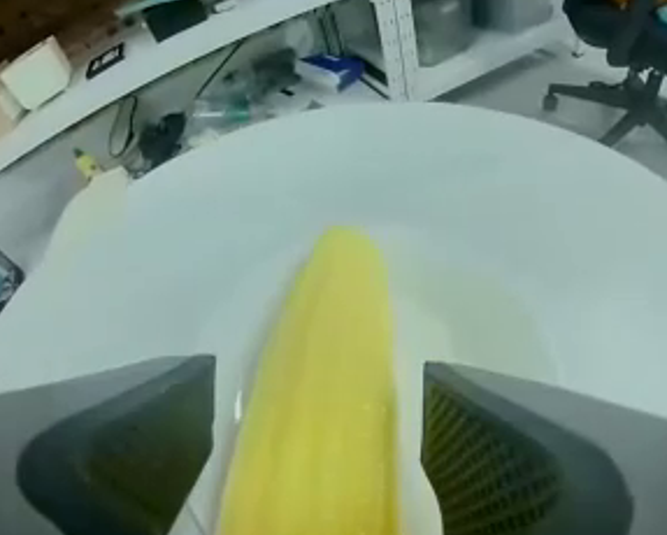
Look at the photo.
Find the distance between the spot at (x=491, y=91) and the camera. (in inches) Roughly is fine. Roughly 46 in from the viewpoint.
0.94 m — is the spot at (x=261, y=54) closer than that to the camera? no
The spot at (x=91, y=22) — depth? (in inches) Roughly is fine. Depth: 35 in.
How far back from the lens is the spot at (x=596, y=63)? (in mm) 1137 mm from the camera.
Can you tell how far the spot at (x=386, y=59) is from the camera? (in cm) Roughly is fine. Around 87 cm.
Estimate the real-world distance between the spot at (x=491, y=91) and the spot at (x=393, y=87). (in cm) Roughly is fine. About 50 cm apart.
